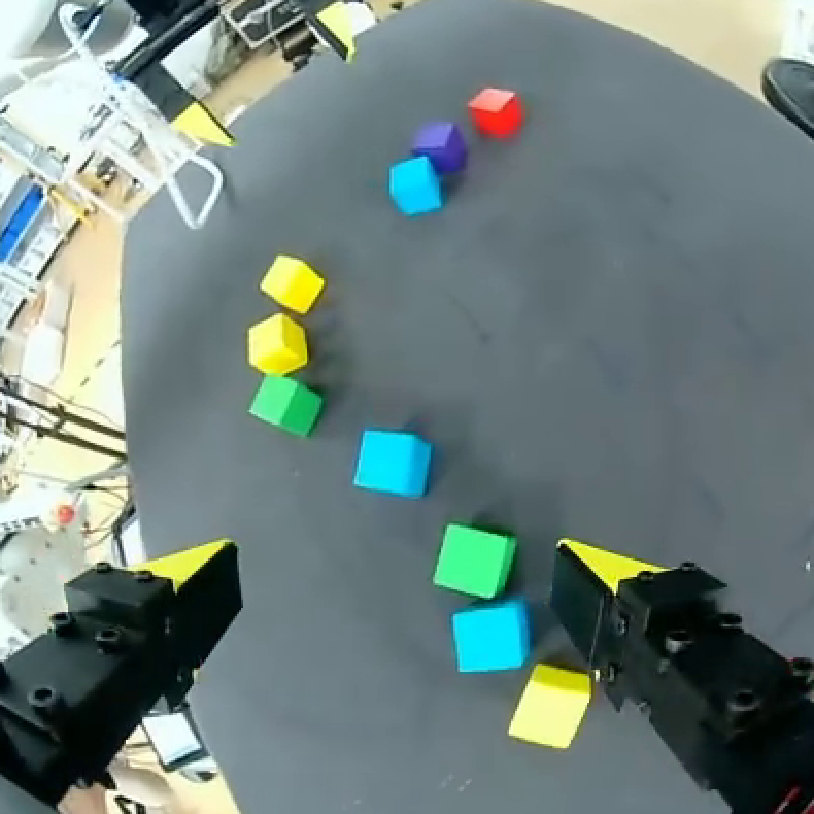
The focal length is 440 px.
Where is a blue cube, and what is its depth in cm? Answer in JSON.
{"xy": [390, 462], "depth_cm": 22.1}
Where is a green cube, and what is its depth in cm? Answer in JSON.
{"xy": [472, 565], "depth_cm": 18.7}
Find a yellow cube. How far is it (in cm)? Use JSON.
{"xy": [551, 709], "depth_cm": 14.8}
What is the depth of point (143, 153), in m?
2.647
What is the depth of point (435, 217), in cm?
30.4
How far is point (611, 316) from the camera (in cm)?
23.0
